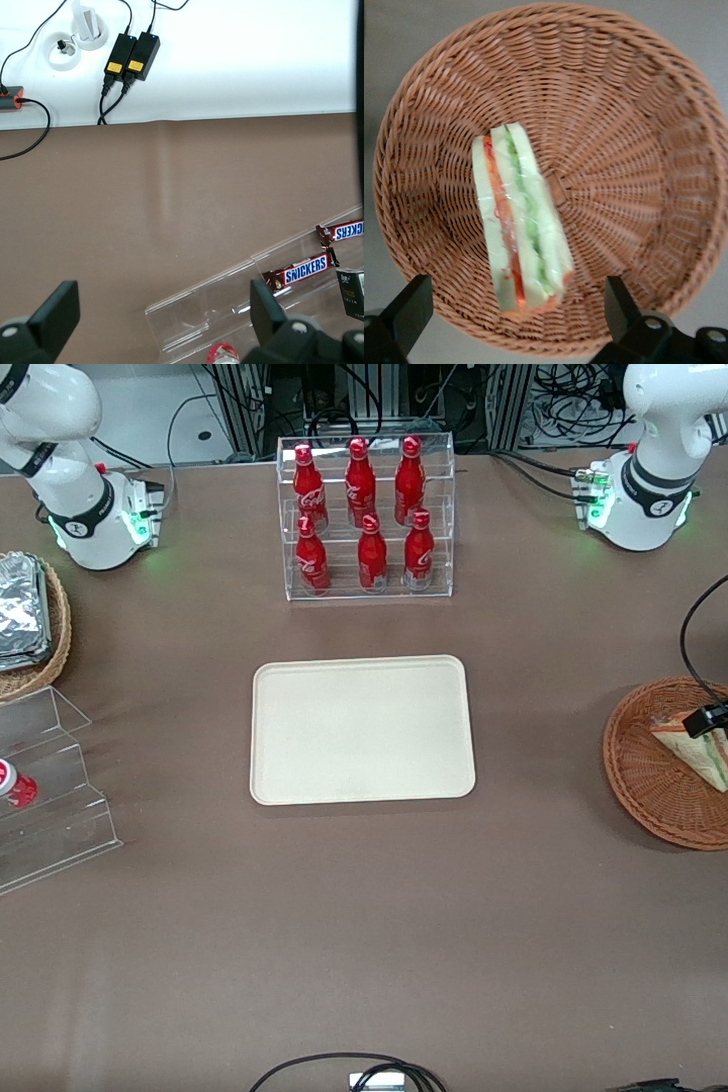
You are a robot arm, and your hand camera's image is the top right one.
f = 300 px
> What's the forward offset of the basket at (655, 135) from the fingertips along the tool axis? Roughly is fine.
About 11 cm along the axis.
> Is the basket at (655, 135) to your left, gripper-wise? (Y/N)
N
